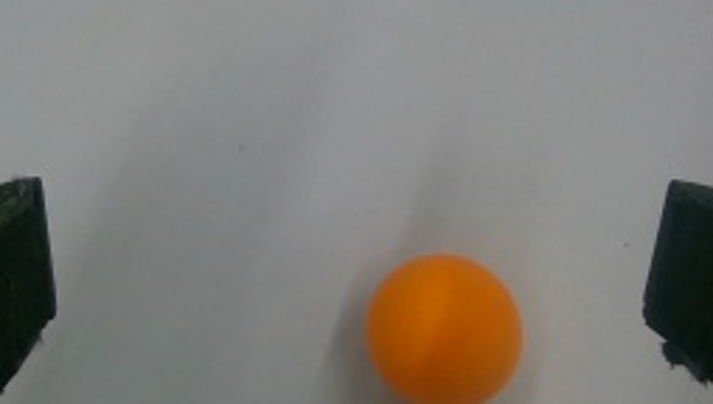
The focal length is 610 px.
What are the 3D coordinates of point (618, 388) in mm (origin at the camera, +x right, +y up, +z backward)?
(73, -52, -183)

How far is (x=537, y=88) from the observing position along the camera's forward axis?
0.702 ft

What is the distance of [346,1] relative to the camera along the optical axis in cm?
23.2

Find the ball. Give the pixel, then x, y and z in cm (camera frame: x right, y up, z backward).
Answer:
(442, 332), at (2.0, -3.1, -15.4)

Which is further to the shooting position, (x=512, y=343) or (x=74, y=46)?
(x=74, y=46)

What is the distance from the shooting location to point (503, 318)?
0.522 feet

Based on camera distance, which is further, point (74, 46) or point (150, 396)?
point (74, 46)

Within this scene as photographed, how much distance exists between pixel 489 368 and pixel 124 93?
0.162 metres

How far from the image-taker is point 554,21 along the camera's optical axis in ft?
0.729

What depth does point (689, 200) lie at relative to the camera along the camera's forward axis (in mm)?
85

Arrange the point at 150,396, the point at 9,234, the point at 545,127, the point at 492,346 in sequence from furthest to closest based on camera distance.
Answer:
the point at 545,127 → the point at 150,396 → the point at 492,346 → the point at 9,234

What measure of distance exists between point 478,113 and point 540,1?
51mm

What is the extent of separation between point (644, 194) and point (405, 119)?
3.09 inches

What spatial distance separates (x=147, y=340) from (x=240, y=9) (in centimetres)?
12.9

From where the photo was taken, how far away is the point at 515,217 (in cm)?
20.0

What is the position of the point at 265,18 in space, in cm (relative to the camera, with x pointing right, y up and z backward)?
(-3.6, 7.2, -23.2)

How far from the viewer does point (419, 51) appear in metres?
0.222

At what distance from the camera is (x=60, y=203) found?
0.697ft
